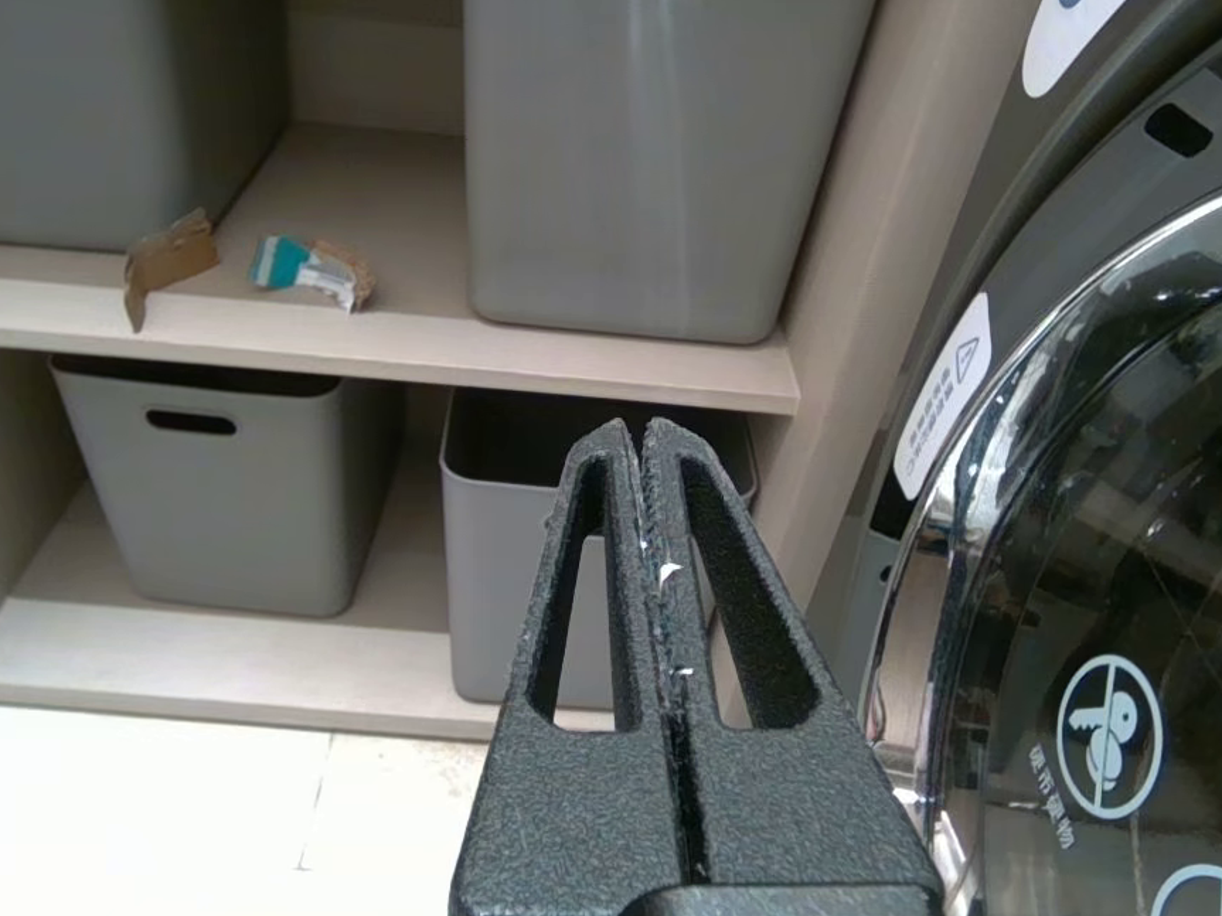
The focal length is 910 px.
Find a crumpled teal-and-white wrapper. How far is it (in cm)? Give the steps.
Location: (312, 271)
Edge pixels: (256, 256), (368, 286)
Size in pixels = √((368 - 256)² + (286 - 256)²) = 116 px
True size ≈ 9.2 cm
Depth = focal length · true size / size in pixels = 910 · 9.2 / 116 = 72.2 cm
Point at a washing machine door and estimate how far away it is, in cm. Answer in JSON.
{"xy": [1211, 606], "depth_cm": 27.8}
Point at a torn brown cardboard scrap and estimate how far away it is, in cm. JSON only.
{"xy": [169, 259], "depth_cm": 72.0}
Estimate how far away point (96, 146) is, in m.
0.678
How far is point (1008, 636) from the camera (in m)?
0.380
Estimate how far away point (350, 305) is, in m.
0.716
